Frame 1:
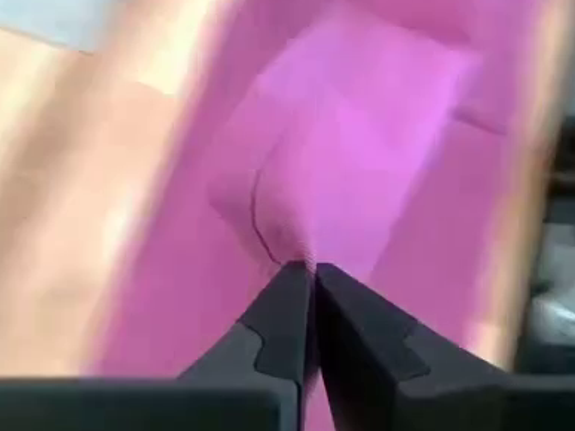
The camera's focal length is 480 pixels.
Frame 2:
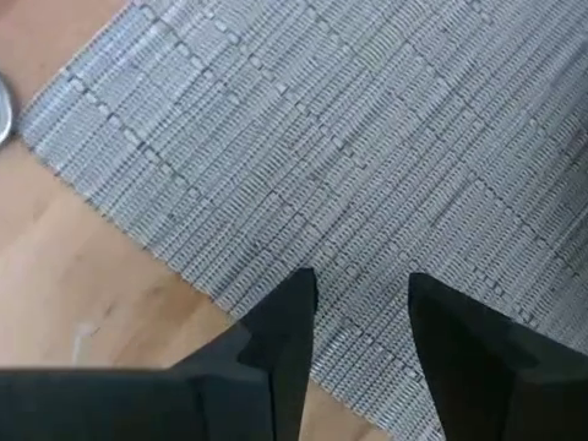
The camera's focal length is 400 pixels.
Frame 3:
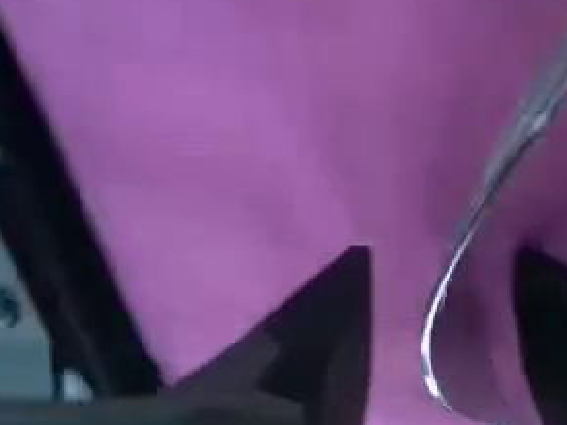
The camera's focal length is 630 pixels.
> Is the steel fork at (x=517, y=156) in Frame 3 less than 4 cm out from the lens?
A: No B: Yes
A: No
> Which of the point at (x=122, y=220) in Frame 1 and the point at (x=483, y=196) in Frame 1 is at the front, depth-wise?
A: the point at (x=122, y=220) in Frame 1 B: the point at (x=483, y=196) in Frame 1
A: the point at (x=122, y=220) in Frame 1
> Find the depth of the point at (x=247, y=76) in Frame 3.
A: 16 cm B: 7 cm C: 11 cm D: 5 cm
C: 11 cm
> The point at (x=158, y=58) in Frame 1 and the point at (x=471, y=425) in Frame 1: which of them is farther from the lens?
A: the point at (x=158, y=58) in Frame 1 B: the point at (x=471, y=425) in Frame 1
A: the point at (x=158, y=58) in Frame 1
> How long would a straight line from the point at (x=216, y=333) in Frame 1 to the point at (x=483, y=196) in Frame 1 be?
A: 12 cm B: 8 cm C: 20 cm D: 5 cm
C: 20 cm
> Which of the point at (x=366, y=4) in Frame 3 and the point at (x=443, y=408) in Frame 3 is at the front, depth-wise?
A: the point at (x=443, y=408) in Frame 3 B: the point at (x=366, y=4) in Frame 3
B: the point at (x=366, y=4) in Frame 3
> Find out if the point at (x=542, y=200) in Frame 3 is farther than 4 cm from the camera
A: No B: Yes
B: Yes
